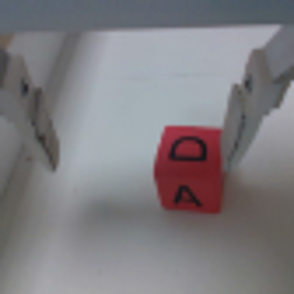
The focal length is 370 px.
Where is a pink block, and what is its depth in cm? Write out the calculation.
Location: (187, 169)
Endpoints: (189, 127), (189, 208)
Apparent size = 208 - 127 = 81 px
True size ~ 4.3 cm
Distance from the camera = focal length * true size / apparent size = 370 * 4.3 / 81 = 19.6 cm
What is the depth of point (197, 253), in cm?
19.5
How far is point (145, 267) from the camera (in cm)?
19.4
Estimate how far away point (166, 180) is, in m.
0.183
